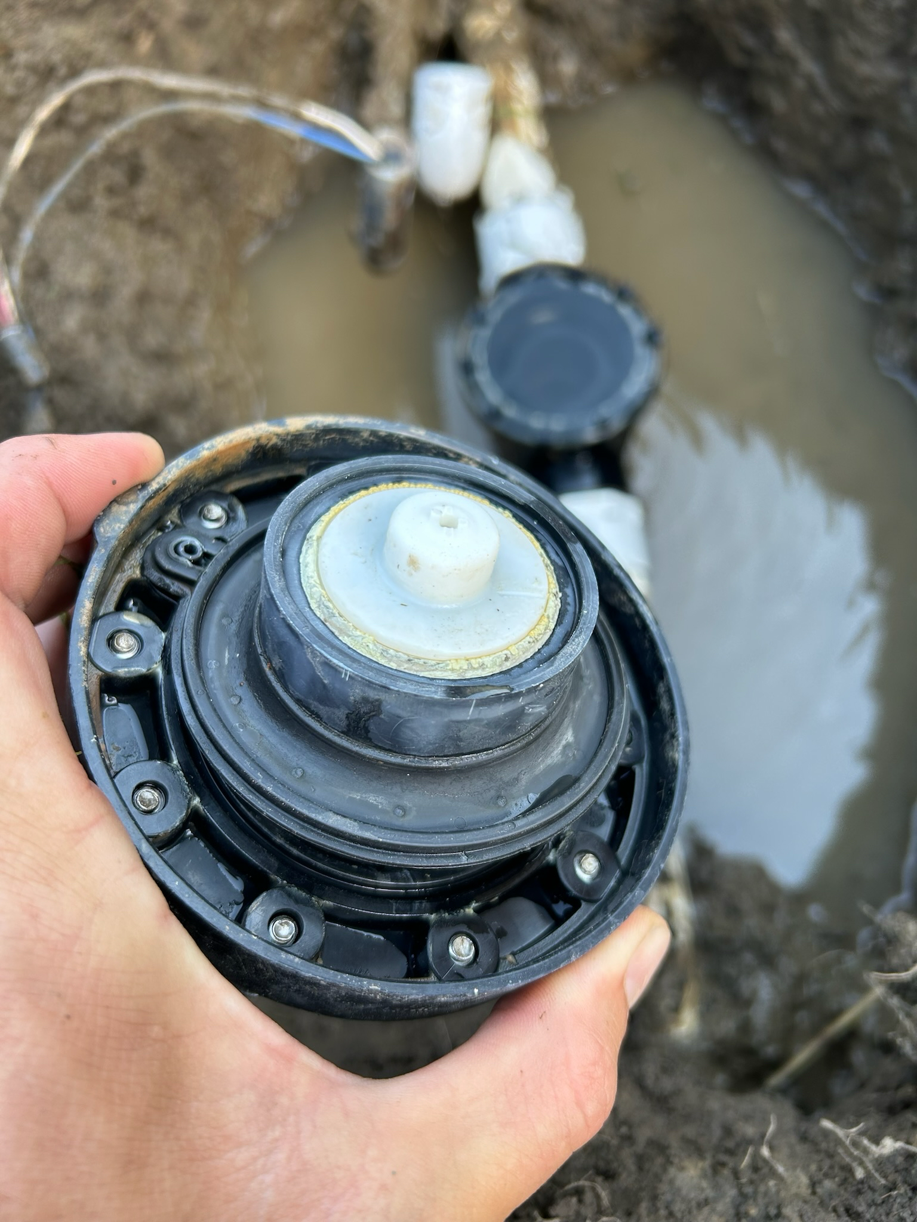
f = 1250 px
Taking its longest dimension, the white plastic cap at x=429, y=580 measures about 60 mm.
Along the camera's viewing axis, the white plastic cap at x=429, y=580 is 284 mm out.
